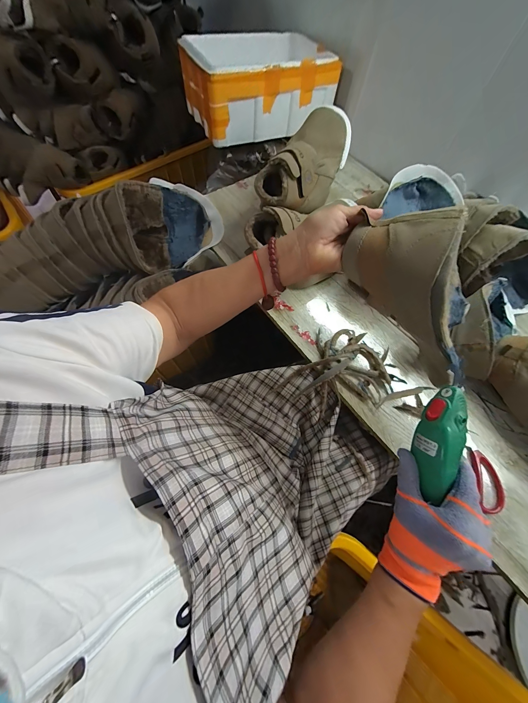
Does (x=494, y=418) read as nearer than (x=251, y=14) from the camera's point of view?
Yes

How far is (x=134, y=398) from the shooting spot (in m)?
0.229

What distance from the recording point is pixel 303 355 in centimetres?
53.5

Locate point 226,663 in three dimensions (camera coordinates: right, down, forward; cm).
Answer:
(-2.6, 21.6, 17.5)

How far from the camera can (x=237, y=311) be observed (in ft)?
1.144

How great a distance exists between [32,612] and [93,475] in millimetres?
67

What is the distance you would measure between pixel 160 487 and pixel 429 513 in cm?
27.0

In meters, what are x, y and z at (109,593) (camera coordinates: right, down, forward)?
(-0.085, 0.134, 0.139)

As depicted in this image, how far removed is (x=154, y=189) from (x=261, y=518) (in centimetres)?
64.7

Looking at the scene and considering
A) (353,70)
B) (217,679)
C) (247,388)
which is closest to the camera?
(217,679)

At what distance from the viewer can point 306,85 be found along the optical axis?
0.731 metres

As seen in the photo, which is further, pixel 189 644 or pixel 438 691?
pixel 438 691

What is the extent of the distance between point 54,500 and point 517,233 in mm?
769

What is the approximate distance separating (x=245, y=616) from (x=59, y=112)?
1.372 meters

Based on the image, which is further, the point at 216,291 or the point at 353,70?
the point at 353,70

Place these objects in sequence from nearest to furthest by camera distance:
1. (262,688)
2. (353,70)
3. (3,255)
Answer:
(262,688) → (3,255) → (353,70)

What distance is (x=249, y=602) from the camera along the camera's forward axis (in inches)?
8.29

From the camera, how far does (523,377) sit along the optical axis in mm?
449

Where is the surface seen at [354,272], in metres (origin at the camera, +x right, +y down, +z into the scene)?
(0.109, -0.096, 0.304)

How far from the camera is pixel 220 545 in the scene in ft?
0.654

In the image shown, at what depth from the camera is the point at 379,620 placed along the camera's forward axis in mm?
261

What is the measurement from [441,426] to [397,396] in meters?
0.250

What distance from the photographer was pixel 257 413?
48.6cm
